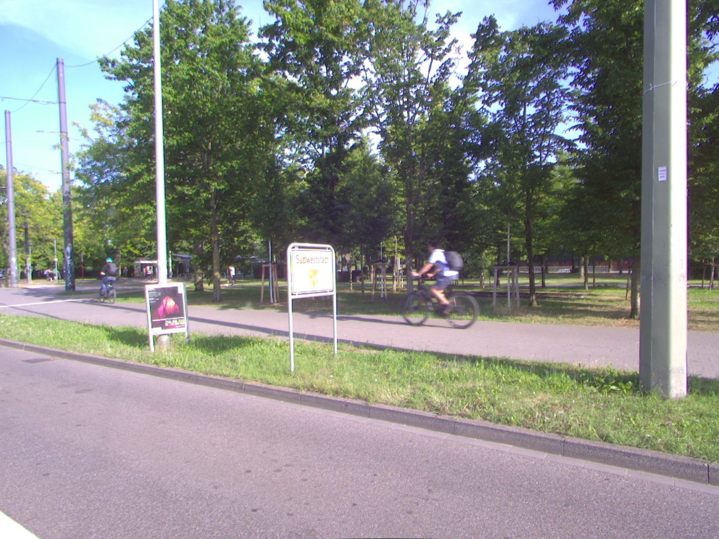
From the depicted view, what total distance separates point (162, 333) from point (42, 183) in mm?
48709

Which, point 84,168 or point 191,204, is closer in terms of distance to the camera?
point 191,204

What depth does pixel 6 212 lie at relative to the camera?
43251mm

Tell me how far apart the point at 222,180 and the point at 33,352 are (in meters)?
9.51

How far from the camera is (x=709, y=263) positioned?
345 inches

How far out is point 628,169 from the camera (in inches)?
376

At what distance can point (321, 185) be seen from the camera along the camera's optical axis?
14.9m

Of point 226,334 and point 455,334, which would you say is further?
point 226,334

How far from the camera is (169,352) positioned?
7543 mm

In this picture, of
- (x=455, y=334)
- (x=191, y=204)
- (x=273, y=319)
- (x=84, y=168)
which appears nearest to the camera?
(x=455, y=334)

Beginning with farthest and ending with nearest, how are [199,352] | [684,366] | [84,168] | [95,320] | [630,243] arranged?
[84,168] > [95,320] > [630,243] > [199,352] > [684,366]

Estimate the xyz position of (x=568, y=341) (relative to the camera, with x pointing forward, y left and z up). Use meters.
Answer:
(7.48, -3.64, -1.21)

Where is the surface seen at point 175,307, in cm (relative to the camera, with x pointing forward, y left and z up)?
(849, 344, -68)

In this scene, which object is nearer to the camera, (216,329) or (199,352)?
(199,352)

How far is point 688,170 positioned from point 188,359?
7.24 metres

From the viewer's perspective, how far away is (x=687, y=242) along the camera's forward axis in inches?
172

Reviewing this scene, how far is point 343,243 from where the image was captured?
1518 cm

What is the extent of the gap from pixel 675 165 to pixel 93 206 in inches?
1109

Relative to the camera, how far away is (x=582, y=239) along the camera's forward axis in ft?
31.0

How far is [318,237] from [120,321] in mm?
6034

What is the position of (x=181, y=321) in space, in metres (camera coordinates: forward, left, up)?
(8.49, 3.33, -0.94)

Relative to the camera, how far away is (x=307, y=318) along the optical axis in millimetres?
11530

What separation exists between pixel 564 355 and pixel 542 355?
1.04ft
